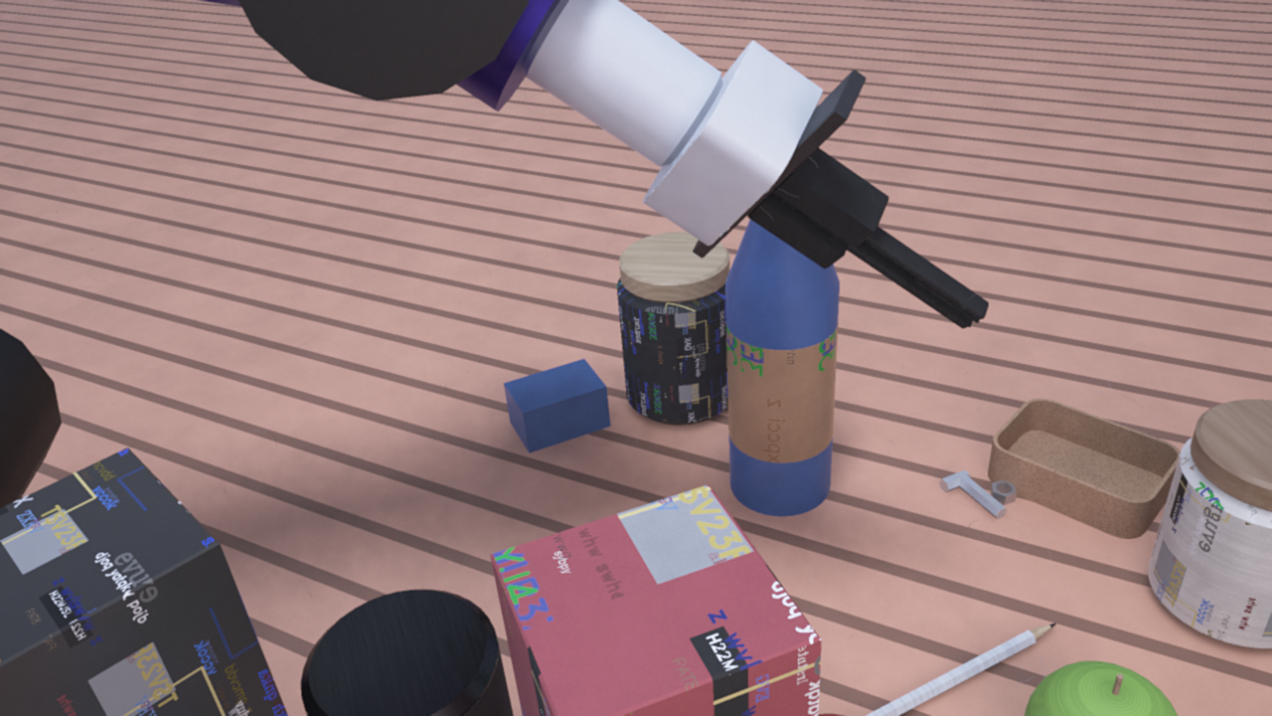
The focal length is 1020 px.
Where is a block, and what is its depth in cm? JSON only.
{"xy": [557, 405], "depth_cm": 65.0}
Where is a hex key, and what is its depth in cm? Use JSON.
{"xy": [974, 492], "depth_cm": 59.0}
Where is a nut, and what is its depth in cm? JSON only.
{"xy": [1006, 488], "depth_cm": 59.5}
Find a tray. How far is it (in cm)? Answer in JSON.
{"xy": [1087, 460], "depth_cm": 61.1}
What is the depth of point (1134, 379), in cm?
68.0
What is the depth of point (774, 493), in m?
0.584
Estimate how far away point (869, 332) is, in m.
0.750
